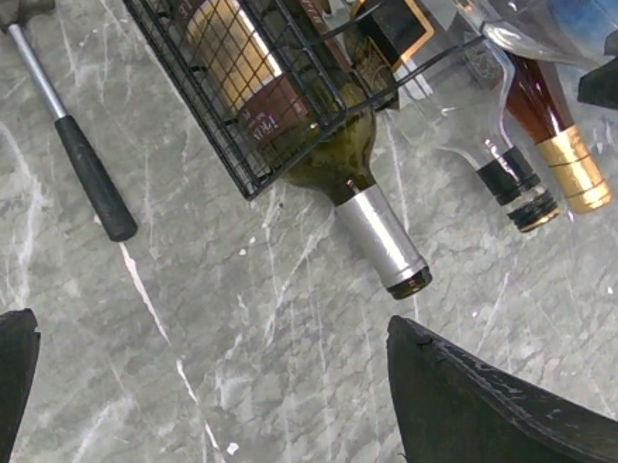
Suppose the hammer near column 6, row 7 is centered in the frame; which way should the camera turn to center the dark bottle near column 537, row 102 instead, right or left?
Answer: right
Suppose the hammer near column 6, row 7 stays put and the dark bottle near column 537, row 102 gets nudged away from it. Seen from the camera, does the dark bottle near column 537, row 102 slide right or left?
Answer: right
